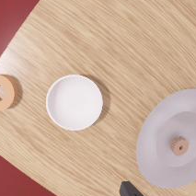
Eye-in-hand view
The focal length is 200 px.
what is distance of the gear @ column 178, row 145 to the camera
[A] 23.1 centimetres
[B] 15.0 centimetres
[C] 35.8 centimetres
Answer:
C
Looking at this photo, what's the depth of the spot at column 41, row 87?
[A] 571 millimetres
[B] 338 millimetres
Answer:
B
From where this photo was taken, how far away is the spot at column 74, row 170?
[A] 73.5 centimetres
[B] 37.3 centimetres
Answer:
B
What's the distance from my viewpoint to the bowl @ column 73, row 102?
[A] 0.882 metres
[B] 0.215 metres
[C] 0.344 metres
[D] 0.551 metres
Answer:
C
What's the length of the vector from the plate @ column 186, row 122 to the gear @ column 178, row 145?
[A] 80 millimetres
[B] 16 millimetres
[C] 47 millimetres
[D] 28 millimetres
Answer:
C
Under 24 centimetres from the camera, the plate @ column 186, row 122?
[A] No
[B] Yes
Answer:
A
